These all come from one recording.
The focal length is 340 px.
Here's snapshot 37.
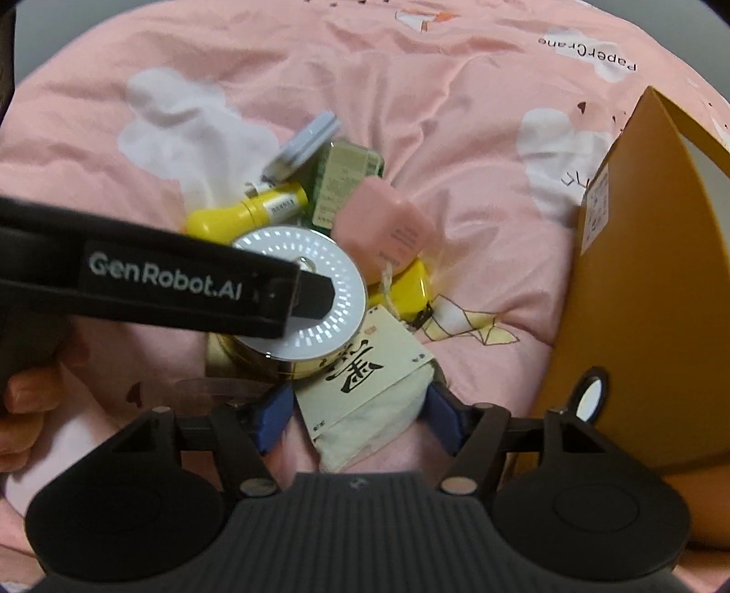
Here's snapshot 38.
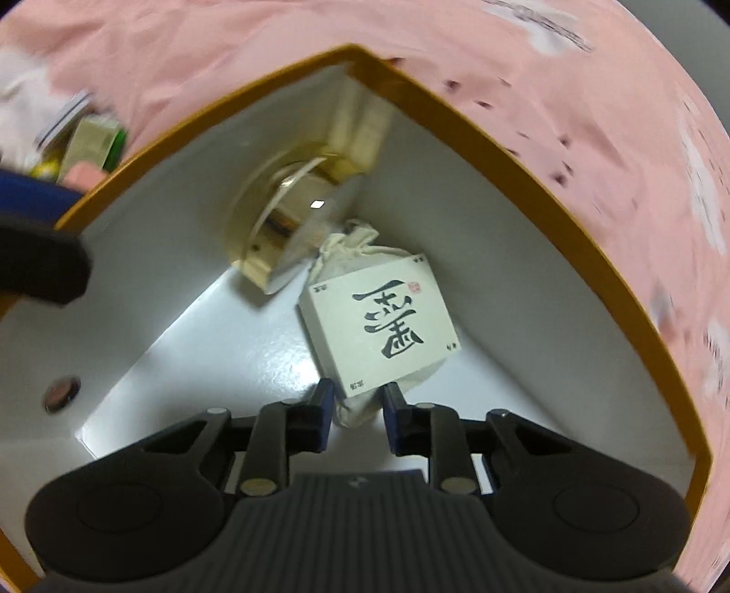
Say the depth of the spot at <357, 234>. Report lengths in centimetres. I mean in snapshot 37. 17.8 centimeters, roughly.
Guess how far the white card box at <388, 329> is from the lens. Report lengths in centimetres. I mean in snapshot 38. The depth is 13.9 centimeters.
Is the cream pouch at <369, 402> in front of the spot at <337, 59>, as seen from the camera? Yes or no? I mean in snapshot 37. Yes
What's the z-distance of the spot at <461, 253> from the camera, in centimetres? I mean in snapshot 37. Roughly 20.0 centimeters from the viewpoint.
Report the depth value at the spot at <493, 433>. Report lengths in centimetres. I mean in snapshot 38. About 7.8 centimeters from the camera.
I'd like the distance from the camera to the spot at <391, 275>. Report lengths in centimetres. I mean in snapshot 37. Depth: 19.1 centimeters.
